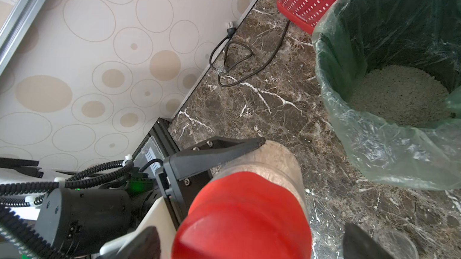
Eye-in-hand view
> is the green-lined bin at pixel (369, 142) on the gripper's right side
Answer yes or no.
Yes.
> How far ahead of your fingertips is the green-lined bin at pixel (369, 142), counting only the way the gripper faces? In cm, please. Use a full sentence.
In the pointing direction, the distance still to close between the jaws and the green-lined bin at pixel (369, 142) is 11.4 cm.
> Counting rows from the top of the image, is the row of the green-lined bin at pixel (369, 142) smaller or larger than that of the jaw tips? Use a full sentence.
The row number is smaller for the green-lined bin at pixel (369, 142).
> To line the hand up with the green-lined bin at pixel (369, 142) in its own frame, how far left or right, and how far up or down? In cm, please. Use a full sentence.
Move the gripper 11.9 cm to the right and 2.1 cm down.
